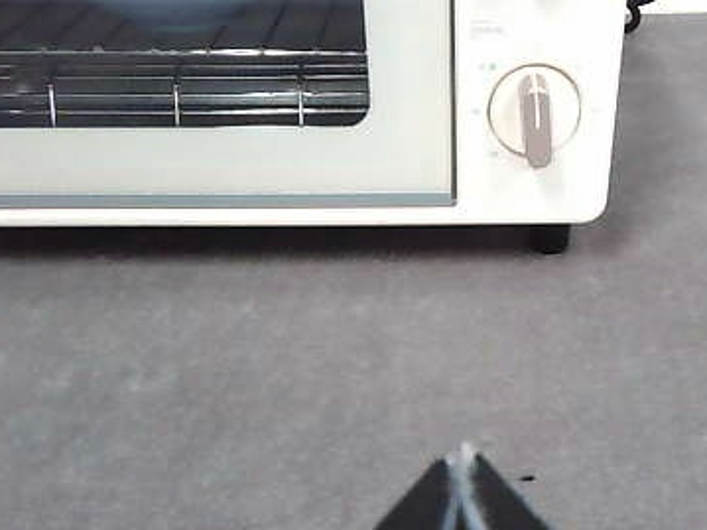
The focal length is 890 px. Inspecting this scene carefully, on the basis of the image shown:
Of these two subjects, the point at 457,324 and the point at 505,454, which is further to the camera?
the point at 457,324

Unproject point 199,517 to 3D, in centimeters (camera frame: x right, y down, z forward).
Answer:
(-4.7, 7.9, 28.2)

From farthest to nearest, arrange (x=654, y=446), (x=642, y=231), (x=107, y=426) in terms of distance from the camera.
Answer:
(x=642, y=231) → (x=107, y=426) → (x=654, y=446)

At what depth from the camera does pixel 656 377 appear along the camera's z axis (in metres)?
0.326

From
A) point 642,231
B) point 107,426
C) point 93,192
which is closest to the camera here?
point 107,426

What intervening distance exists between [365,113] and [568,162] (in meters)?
0.085

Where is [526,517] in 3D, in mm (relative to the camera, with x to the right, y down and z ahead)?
(21, 31, 106)

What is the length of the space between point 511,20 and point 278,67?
0.092 meters

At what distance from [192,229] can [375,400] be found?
15.8 cm

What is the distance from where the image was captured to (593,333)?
0.350 metres

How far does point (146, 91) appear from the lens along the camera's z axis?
1.203ft

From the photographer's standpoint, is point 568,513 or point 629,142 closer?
point 568,513

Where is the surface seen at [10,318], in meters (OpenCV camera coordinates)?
(-0.137, 0.022, 0.382)

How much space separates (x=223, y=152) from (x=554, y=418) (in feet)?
0.569

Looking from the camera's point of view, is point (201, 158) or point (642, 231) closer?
point (201, 158)

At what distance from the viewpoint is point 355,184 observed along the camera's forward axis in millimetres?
378

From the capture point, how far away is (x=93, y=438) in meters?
0.316

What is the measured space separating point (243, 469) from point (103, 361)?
8.7 centimetres

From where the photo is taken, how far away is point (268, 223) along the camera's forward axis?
390 millimetres

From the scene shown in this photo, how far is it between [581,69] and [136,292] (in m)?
0.207

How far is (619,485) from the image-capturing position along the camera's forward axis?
10.99 inches

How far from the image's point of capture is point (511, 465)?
11.45 inches

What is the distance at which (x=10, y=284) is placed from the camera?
40.4 centimetres
